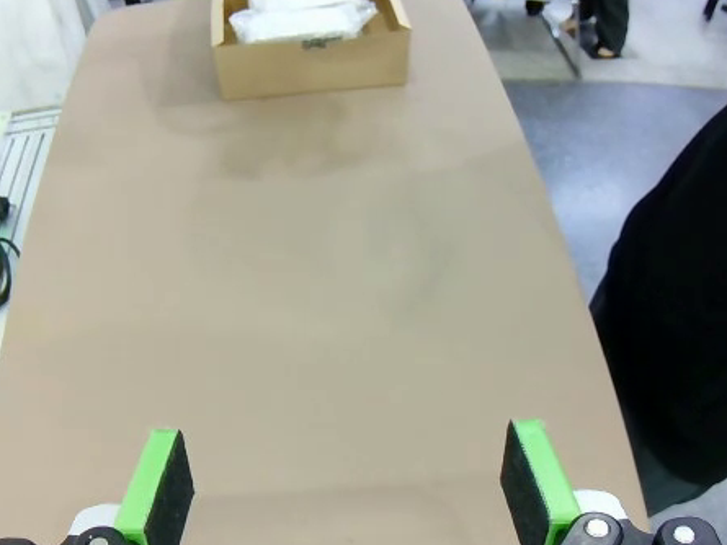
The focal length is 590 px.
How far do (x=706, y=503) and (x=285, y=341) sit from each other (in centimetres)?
136.4

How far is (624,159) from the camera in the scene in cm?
199.0

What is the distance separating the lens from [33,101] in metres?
1.888

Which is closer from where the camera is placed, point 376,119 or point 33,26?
point 376,119

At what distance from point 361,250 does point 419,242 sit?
60 mm

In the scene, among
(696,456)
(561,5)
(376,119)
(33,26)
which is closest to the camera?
(696,456)

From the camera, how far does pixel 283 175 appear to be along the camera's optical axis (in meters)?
0.662

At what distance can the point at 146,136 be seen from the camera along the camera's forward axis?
69.5 centimetres

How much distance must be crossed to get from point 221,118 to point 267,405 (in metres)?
0.382

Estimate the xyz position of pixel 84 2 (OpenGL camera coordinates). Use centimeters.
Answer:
(-104.2, 102.2, -191.2)

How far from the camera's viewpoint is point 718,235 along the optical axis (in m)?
0.494

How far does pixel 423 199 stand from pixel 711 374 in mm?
358

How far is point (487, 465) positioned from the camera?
0.484m

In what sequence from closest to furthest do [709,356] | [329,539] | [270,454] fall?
[329,539], [270,454], [709,356]

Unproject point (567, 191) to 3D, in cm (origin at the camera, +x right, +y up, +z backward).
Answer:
(67.8, 26.7, -188.9)

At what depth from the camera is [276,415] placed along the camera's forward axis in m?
0.505

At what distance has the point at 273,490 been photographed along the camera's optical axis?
0.468 meters

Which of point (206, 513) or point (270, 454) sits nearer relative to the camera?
point (206, 513)

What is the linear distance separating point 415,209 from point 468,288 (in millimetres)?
109

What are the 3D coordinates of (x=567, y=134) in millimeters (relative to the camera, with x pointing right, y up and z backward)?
(742, 497, -2037)

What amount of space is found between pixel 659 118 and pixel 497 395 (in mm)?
2071

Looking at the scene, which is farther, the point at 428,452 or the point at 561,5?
the point at 561,5

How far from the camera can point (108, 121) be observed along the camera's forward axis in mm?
710
